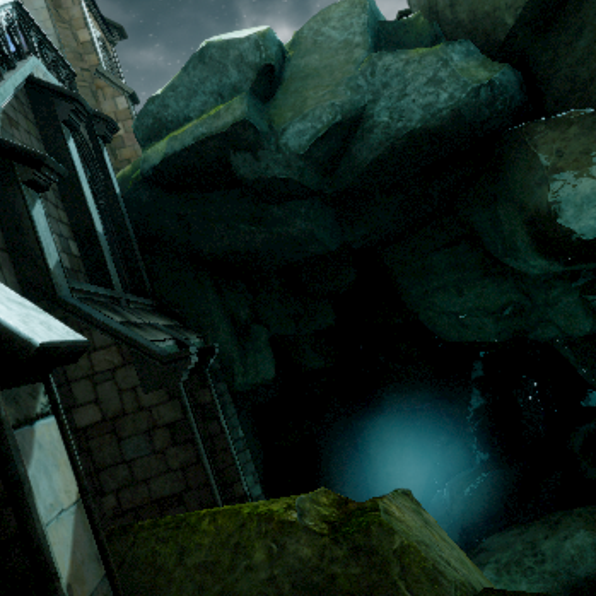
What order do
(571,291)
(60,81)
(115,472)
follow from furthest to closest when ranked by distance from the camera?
1. (60,81)
2. (571,291)
3. (115,472)

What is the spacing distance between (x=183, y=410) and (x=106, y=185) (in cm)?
847

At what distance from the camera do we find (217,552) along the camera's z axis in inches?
164

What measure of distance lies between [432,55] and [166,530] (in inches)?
407

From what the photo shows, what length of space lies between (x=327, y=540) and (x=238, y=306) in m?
11.9

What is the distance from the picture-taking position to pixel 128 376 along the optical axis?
316 inches

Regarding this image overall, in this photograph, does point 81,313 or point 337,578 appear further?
point 81,313

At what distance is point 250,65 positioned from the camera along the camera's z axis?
12.1 m

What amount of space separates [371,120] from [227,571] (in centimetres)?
1000

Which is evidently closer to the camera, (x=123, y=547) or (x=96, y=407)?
(x=123, y=547)

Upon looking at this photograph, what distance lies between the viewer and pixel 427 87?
11.2 meters

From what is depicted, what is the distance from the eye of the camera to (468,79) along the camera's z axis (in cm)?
1076

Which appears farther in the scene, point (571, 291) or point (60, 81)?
point (60, 81)

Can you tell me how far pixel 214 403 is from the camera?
11.1 m

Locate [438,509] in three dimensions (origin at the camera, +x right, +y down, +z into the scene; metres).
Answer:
(6.57, 9.81, 24.50)

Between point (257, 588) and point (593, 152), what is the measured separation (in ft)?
32.5

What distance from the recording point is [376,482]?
79.1 ft

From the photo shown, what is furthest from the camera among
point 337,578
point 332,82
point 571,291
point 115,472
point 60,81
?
point 60,81

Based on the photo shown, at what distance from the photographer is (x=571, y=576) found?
13469 mm

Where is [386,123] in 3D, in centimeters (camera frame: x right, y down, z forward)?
(197, -373, 1171)

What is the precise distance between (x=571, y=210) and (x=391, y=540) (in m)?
8.48

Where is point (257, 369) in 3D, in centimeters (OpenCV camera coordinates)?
(-110, 211, 1607)

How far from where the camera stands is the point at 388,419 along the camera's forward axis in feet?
78.5
